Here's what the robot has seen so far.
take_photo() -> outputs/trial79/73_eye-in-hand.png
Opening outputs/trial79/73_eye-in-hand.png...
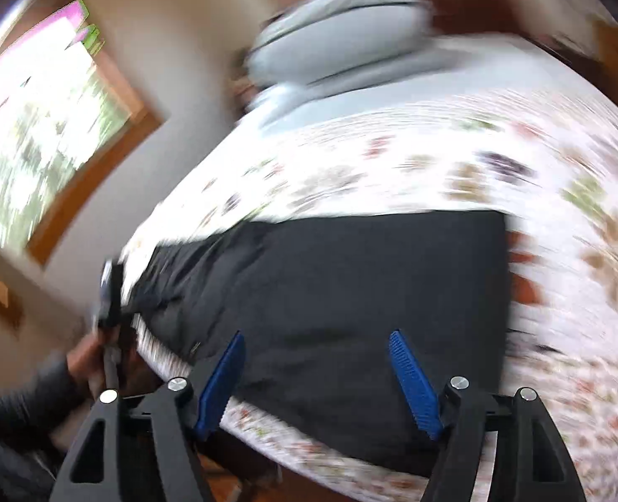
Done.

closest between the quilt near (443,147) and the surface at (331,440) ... The surface at (331,440)
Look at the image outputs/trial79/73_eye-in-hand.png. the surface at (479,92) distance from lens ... 0.448 m
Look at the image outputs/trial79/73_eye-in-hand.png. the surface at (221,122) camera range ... 2.157 m
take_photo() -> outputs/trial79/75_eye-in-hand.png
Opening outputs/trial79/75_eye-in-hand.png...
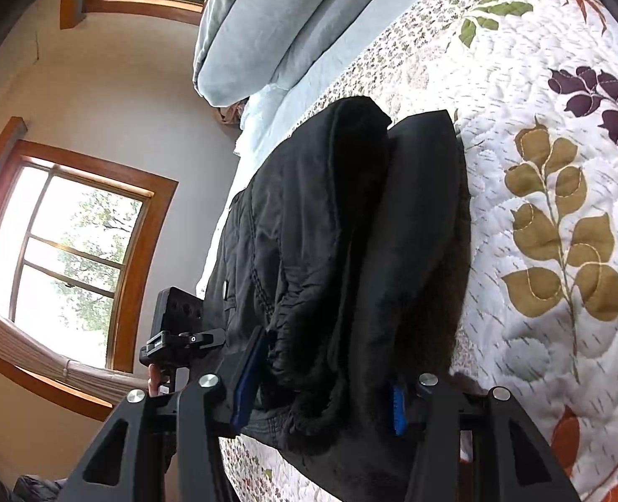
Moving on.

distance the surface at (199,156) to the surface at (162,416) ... 2.337 m
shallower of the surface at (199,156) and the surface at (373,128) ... The surface at (373,128)
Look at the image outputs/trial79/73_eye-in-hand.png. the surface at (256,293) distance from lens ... 0.316 m
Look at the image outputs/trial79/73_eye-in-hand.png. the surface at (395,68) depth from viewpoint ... 0.697 m
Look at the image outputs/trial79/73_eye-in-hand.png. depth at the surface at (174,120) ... 1.735 m
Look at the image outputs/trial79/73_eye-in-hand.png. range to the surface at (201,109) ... 1.949 m
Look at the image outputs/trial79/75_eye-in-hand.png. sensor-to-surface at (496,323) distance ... 0.088 m
